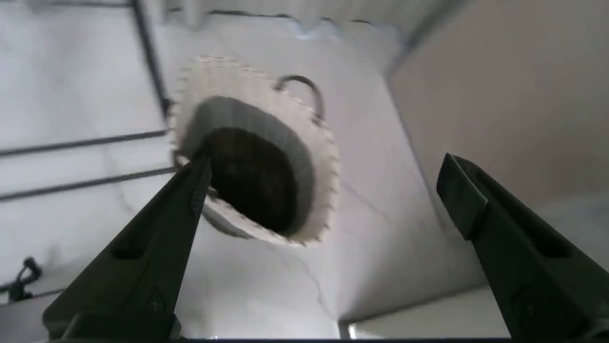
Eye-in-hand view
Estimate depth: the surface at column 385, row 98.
It's about 146.9 cm away.

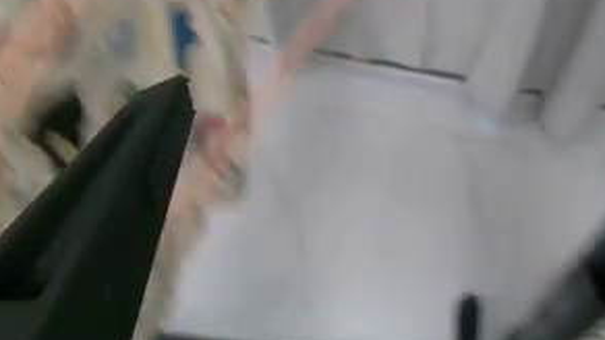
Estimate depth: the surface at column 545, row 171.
It's about 120.6 cm away.

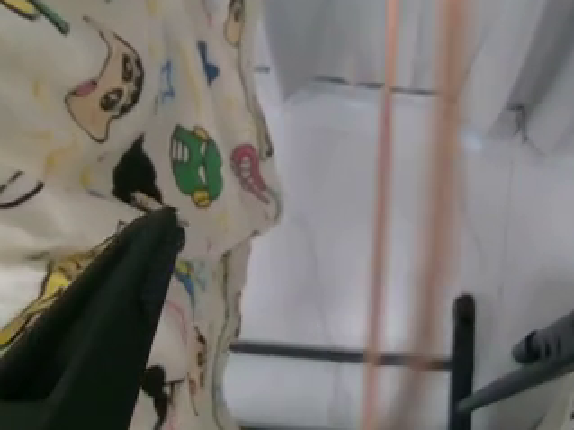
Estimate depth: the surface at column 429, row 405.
It's about 99.8 cm away.

